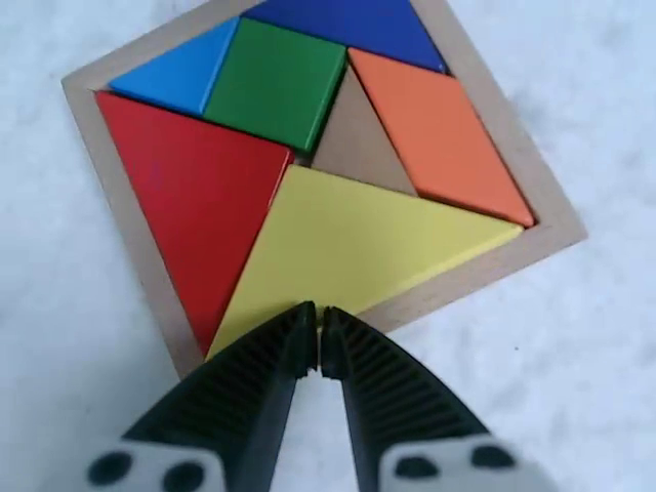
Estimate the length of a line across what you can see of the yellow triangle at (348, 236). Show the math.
Physical size ≈ 4.2 cm
Edges: (331, 174), (369, 307)
Size in the image = sqrt((369 - 331)^2 + (307 - 174)^2) = 138 px
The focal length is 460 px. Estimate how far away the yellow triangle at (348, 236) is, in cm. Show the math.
Distance from the camera = focal length * physical size / size in the image = 460 * 4.2 / 138 = 14.0 cm
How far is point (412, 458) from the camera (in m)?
0.076
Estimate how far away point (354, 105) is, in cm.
14.4
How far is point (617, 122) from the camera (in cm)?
14.4
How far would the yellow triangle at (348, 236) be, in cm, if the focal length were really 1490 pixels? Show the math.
Distance from the camera = focal length * physical size / size in the image = 1490 * 4.2 / 138 = 45.3 cm
